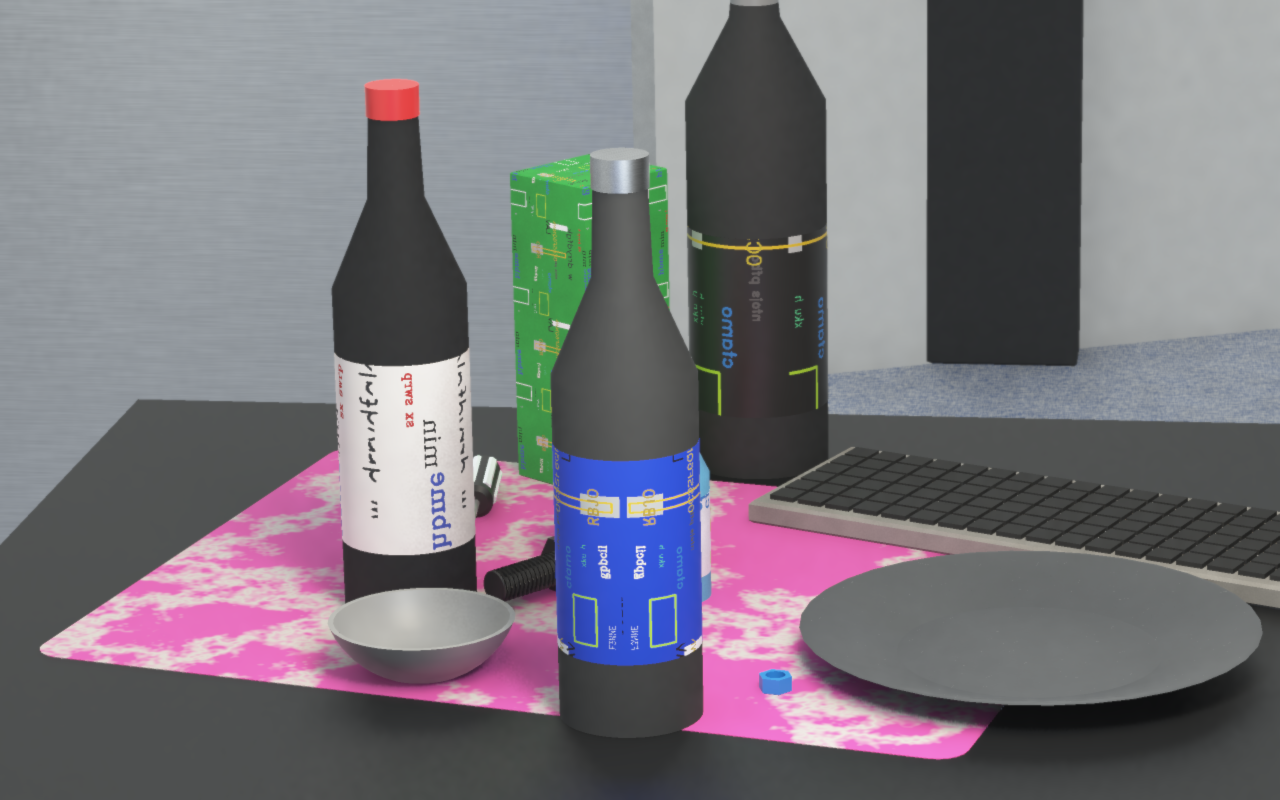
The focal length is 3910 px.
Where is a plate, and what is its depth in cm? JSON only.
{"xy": [1030, 628], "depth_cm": 216.2}
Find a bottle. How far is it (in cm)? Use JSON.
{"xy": [626, 483], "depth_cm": 198.6}
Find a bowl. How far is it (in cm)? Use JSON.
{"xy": [422, 632], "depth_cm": 216.1}
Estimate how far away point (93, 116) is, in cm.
418.0
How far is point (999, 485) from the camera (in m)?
2.371
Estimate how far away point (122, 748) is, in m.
2.026
